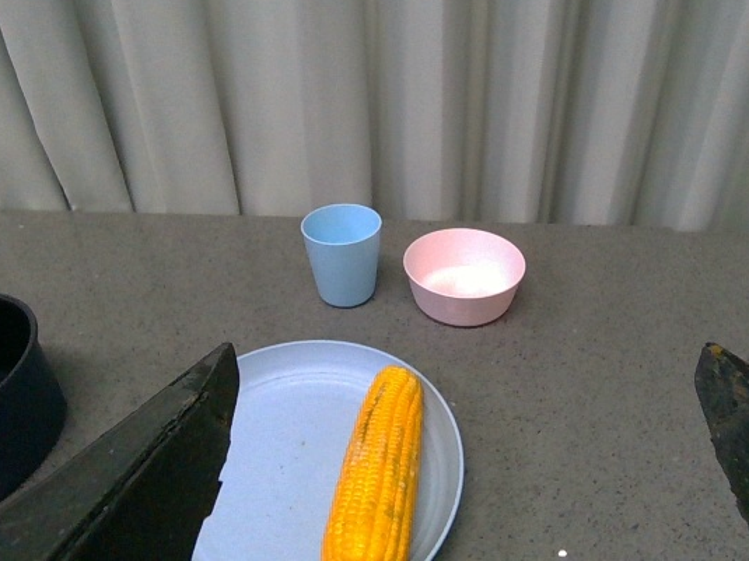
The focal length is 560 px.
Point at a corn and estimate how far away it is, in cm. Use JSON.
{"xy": [374, 501], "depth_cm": 32.3}
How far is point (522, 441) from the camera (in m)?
0.418
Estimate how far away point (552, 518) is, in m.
0.366
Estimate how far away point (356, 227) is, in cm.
57.8
